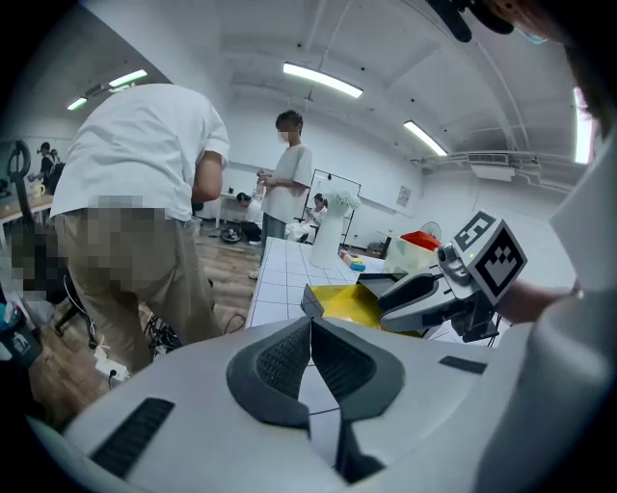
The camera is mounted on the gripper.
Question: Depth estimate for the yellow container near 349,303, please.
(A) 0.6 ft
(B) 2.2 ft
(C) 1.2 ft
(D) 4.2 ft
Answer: (C) 1.2 ft

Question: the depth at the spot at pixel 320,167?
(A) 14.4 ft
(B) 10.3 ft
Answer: (B) 10.3 ft

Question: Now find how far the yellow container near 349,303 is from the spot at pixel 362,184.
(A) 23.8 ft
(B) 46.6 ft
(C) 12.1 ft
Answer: (C) 12.1 ft

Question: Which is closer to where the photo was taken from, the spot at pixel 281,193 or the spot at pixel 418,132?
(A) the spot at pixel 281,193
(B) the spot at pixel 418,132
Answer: (A) the spot at pixel 281,193

